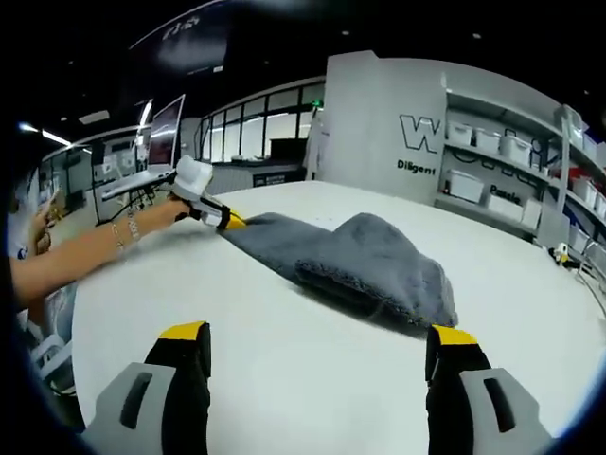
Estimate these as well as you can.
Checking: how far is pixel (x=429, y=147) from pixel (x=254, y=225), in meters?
2.495 meters.
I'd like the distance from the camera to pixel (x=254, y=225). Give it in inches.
17.1 inches.
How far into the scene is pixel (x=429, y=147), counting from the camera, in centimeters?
202.9 centimeters.
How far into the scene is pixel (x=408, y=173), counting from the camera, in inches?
90.5 inches.
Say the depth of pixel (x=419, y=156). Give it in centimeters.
214.2 centimeters.
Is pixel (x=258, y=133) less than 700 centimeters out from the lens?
Yes.
